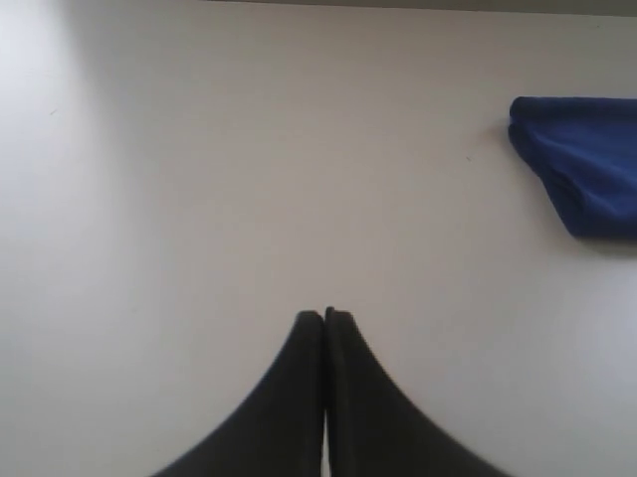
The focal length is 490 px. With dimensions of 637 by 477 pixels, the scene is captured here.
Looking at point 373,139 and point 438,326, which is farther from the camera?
point 373,139

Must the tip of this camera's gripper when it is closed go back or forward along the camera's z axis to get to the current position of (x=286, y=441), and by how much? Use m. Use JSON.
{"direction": "back", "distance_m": 0.053}

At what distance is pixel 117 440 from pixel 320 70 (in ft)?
1.36

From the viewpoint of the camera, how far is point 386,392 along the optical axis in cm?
8.1

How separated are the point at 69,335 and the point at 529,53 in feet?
1.82

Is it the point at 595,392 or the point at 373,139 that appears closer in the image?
the point at 595,392

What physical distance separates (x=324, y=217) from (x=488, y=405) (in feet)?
0.52

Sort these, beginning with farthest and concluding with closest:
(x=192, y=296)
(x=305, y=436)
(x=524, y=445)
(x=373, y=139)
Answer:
1. (x=373, y=139)
2. (x=192, y=296)
3. (x=524, y=445)
4. (x=305, y=436)

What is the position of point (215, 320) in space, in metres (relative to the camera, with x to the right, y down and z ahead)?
(-0.057, 0.058, 0.275)

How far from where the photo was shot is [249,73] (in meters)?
0.52

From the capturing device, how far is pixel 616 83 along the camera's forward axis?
0.52 m

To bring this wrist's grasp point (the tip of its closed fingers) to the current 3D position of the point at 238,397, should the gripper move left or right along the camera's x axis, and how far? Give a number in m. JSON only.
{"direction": "left", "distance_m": 0.040}

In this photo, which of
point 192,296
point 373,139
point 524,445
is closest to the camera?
point 524,445

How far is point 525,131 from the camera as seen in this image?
1.379 ft

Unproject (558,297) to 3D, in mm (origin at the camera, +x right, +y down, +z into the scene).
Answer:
(147, 49, 300)

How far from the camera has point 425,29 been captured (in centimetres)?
62.7

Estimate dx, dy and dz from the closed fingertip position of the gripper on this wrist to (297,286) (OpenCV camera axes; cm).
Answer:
(-1.4, 1.1, 17.6)

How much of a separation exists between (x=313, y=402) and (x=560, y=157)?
1.214 ft

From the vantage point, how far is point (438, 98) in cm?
48.8

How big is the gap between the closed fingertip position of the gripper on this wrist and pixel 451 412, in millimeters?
150

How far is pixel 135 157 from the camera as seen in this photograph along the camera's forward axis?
39.3 centimetres

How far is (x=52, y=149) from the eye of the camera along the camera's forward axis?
1.296 ft

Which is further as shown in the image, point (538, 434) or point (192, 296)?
point (192, 296)

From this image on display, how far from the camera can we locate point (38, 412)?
23.0cm

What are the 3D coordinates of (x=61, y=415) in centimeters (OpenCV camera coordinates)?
(-11.9, 9.3, 23.0)

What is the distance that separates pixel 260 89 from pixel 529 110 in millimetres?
252

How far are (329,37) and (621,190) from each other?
0.37 meters
